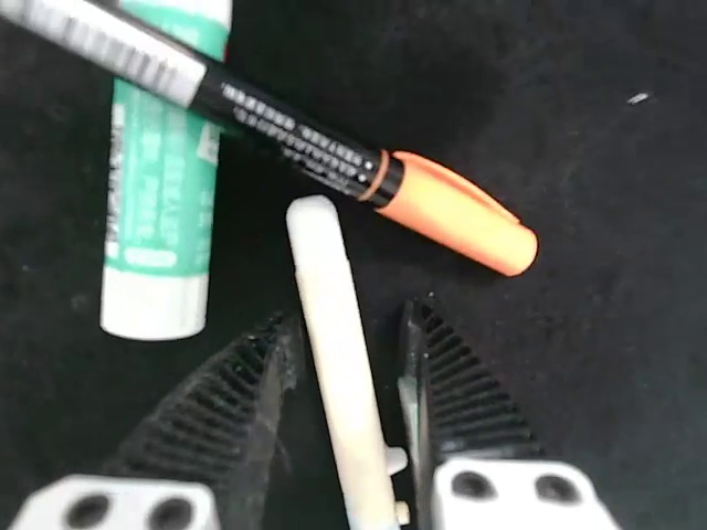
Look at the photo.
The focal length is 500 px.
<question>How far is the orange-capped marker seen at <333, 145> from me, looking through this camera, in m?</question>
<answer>Approximately 0.098m.</answer>
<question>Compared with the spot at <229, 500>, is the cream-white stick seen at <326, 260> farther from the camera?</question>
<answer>yes</answer>
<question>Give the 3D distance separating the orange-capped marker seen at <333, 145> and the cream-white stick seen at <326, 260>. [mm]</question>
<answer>Around 29mm, point to point.</answer>
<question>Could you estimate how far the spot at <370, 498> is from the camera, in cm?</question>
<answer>That's 12.6cm.</answer>
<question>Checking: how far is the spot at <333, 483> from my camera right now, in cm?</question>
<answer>I'd estimate 13.6cm.</answer>
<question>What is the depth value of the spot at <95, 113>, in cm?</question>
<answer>I'd estimate 11.4cm.</answer>
